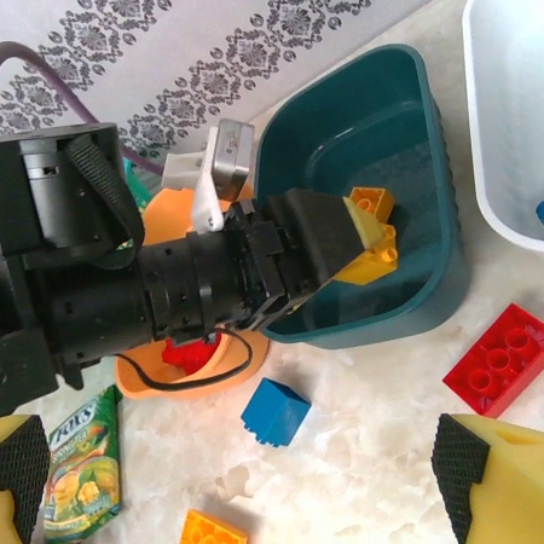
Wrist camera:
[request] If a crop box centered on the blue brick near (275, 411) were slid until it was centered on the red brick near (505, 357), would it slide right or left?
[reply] Right.
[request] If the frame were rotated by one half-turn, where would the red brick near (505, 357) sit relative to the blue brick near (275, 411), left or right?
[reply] Left.
